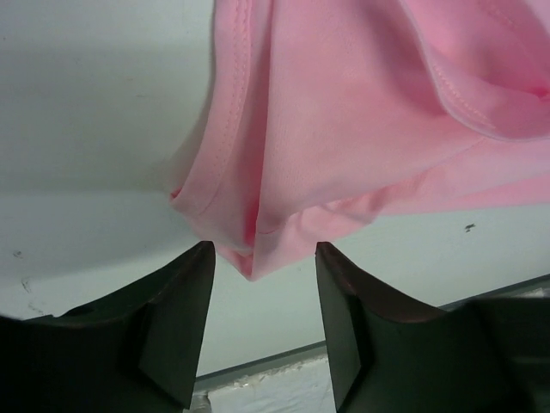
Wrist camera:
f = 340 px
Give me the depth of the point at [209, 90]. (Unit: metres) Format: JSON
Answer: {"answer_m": 0.139}
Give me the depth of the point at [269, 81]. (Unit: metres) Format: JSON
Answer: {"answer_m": 0.138}
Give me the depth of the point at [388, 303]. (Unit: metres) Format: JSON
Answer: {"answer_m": 0.077}
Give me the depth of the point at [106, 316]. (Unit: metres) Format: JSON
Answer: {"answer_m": 0.070}
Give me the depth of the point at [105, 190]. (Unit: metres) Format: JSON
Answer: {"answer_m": 0.153}
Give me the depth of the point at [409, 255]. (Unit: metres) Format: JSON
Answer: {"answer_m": 0.264}
